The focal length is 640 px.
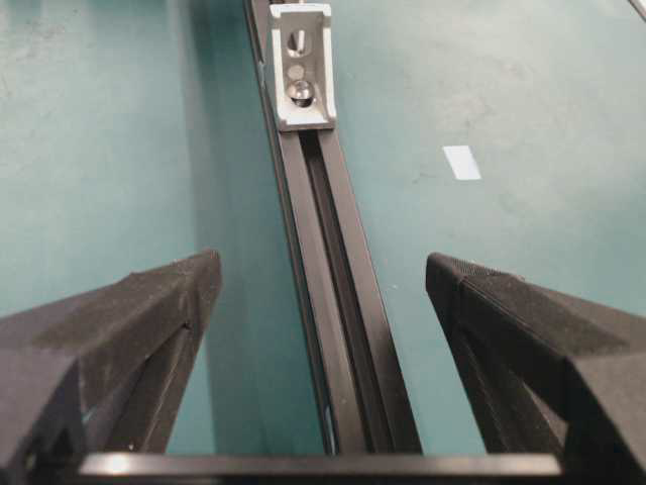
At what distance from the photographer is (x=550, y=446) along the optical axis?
0.386 ft

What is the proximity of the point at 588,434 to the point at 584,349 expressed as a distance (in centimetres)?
1.2

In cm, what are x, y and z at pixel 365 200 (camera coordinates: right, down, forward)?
(2.0, -1.4, 23.6)

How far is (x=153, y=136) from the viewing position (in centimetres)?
24.1

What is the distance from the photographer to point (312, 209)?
7.28 inches

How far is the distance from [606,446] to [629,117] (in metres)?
0.23

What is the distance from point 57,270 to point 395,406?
11.8cm

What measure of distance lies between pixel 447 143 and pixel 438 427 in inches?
4.68

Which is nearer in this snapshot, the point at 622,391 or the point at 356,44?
the point at 622,391

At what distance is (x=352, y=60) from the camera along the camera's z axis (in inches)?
11.14

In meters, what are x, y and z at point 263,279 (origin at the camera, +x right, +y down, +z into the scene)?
(-0.016, 0.013, 0.210)

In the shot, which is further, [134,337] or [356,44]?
[356,44]

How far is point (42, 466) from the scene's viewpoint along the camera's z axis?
89mm

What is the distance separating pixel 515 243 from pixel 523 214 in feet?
0.05

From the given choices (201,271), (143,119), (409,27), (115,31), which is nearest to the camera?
(201,271)

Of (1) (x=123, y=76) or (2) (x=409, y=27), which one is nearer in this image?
(1) (x=123, y=76)

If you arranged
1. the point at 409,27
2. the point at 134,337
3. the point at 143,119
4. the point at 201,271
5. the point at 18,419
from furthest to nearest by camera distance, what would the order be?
the point at 409,27
the point at 143,119
the point at 201,271
the point at 134,337
the point at 18,419

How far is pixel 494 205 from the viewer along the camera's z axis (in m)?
0.24

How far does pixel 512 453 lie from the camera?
0.12 metres

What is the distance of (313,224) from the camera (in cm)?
18.1

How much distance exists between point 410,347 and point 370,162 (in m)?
0.08

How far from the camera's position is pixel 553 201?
24.7 centimetres

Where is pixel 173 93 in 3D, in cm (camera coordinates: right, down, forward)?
(-5.5, -5.8, 25.5)
